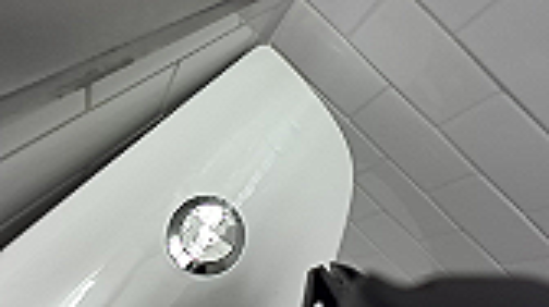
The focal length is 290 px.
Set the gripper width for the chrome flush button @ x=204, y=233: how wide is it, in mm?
Approximately 57 millimetres
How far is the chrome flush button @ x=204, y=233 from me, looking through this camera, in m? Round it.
Approximately 0.22 metres
